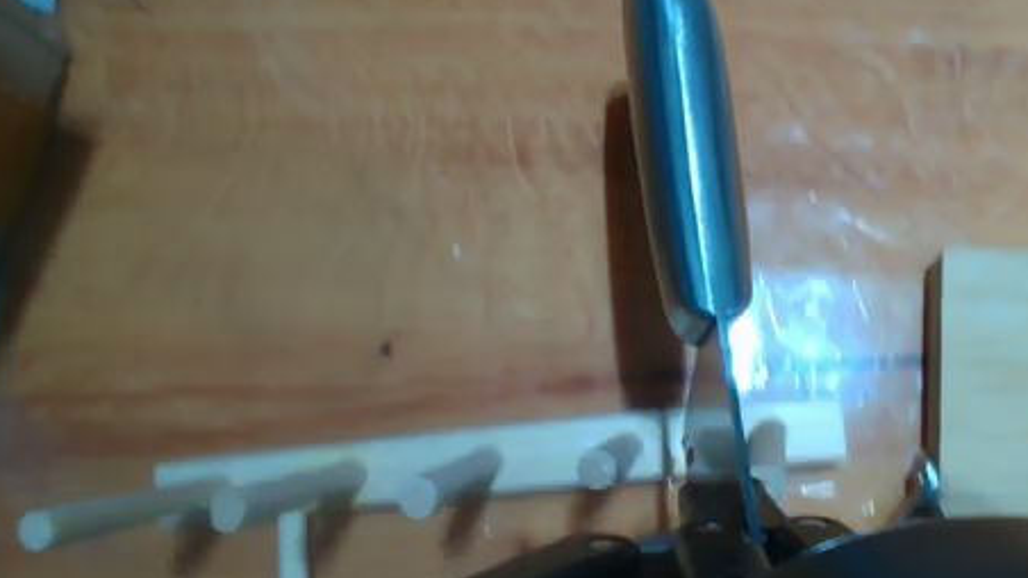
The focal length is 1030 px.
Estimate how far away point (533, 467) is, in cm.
32.7
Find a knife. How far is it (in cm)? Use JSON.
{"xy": [687, 167], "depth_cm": 23.2}
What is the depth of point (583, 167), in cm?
34.6
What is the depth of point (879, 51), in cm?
34.1
